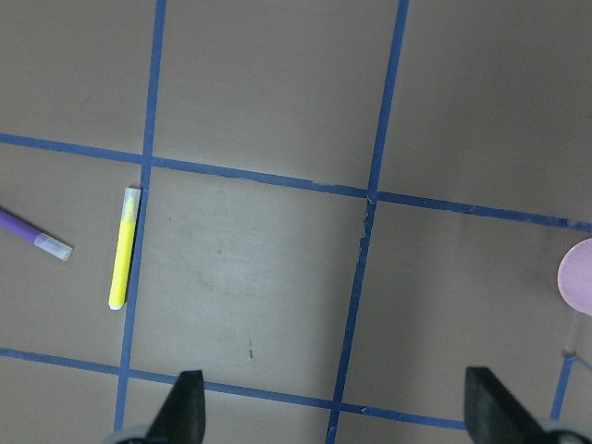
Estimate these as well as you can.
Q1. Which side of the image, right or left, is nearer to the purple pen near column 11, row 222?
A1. Left.

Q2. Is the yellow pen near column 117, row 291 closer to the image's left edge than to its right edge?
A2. Yes.

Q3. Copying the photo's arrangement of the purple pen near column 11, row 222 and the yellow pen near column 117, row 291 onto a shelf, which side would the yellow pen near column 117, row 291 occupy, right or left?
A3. Right.

